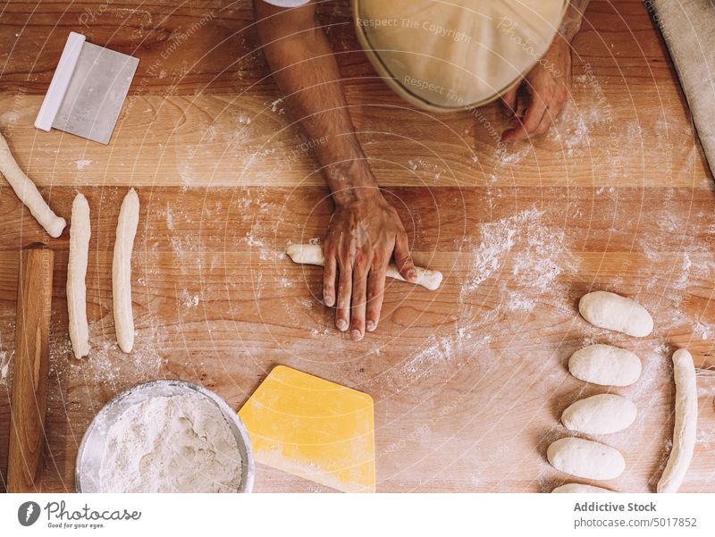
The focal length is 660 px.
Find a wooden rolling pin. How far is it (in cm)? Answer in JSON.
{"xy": [30, 369], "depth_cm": 84.4}
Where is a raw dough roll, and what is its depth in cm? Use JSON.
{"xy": [124, 271], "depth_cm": 86.3}
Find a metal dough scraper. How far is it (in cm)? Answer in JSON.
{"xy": [87, 90], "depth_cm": 87.9}
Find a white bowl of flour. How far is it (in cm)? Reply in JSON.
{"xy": [166, 443], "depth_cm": 81.6}
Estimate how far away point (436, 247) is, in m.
0.882
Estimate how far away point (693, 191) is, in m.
0.889
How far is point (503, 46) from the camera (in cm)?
84.8
